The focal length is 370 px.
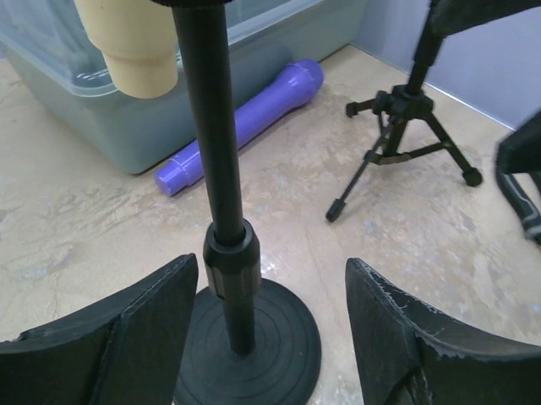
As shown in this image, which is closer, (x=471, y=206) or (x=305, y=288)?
(x=305, y=288)

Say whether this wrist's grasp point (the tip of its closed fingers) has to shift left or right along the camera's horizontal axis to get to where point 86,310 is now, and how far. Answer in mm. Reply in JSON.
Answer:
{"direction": "left", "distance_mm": 46}

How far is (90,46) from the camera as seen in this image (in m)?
0.257

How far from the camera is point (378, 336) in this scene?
95mm

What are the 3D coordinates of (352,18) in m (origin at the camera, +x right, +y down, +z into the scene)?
(0.114, -0.253, 0.495)

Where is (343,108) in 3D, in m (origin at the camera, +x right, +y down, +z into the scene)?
(0.090, -0.116, 0.445)

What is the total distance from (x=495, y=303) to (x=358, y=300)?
233mm

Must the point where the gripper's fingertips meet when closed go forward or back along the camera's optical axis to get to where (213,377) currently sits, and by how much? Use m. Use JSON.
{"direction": "forward", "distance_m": 0.091}

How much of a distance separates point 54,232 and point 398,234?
305mm

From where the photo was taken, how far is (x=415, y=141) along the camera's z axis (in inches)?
16.12

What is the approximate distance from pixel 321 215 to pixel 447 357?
287 millimetres

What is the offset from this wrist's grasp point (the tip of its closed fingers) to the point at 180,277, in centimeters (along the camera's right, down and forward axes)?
(-3.1, 0.0, -2.3)

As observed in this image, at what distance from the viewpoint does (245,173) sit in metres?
0.373

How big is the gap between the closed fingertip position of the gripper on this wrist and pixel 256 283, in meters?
0.019

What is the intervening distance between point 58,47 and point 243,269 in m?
0.223

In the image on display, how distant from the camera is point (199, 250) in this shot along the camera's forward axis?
31.5cm

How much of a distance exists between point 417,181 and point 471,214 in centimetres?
6.1

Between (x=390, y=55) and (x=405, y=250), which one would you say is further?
(x=390, y=55)

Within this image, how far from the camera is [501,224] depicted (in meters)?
0.337

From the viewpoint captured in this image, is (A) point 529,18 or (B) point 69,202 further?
(A) point 529,18

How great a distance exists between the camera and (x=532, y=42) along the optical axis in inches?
16.43

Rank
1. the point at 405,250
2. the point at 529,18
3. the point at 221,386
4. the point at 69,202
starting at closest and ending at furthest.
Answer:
the point at 221,386 < the point at 405,250 < the point at 69,202 < the point at 529,18

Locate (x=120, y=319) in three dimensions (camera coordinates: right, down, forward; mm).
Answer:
(-34, 27, 84)

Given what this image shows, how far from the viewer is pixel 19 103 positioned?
1.431ft

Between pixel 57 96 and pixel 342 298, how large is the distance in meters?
0.305

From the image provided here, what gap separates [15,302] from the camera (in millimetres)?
283

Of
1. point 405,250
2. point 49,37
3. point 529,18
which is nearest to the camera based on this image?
point 49,37
